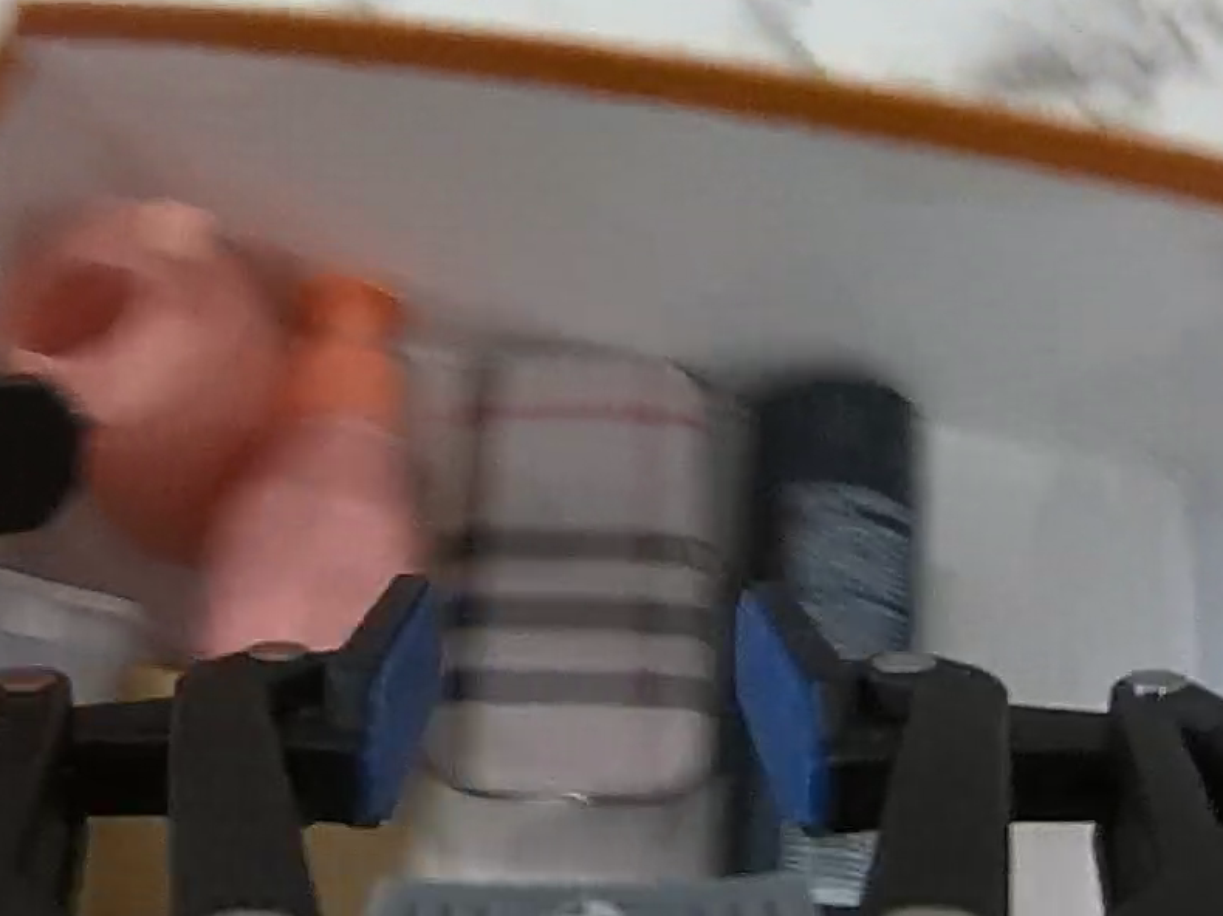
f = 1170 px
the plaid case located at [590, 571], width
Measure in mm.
Edge to edge, the plaid case located at [590, 571] spans 57 millimetres.

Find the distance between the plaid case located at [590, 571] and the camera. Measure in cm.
The distance between the lens and the plaid case located at [590, 571] is 25.3 centimetres.

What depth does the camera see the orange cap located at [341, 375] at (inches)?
The camera is separated from the orange cap located at [341, 375] by 10.3 inches.

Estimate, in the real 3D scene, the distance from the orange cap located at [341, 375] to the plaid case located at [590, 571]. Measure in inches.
Measured in 3D, the distance from the orange cap located at [341, 375] to the plaid case located at [590, 571] is 2.8 inches.

